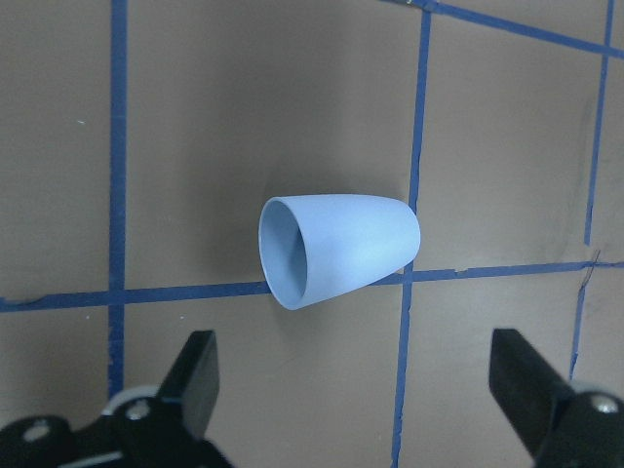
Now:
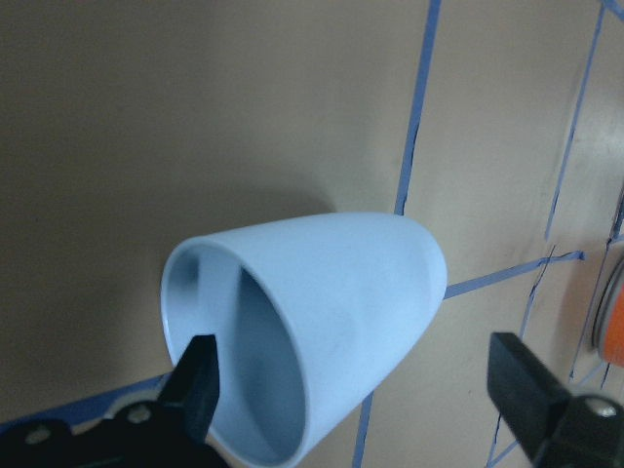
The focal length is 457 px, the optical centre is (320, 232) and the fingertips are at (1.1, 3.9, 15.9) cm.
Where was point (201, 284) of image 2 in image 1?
[278, 225]
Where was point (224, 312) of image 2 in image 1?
[288, 240]
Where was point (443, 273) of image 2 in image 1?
[410, 238]
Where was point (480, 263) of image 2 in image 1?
[504, 255]
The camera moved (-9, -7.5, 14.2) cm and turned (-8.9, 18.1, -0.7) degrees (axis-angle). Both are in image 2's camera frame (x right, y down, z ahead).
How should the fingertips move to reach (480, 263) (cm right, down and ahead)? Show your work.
Match in image 1: (504, 255)
Lens distortion: small
With the camera's turn undone = (504, 255) rotated by (8.9, -18.1, 0.7) degrees = (351, 185)
Shift in x = 351 - 480 = -129 px
Pixels from centre = 351 - 320 = 31 px
Depth = (focal length * move right - pixels from centre * move ahead) / shift = (457 * (-9) - 31 * 14.2) / (-129) = (-4113 - 440.2) / (-129) = -4553.2 / (-129) = 35.3 cm
Right of the camera = (x - centre x) * depth / focal length = (480 - 320) * 35.3 / 457 = 12.4 cm
Down from the camera = (y - centre y) * depth / focal length = (263 - 232) * 35.3 / 457 = 2.4 cm
Offset = (right, down, depth) - fingertips = (12.4, 2.4, 35.3) - (1.1, 3.9, 15.9) = (11.3, -1.5, 19.4) cm
Between the fingers? no
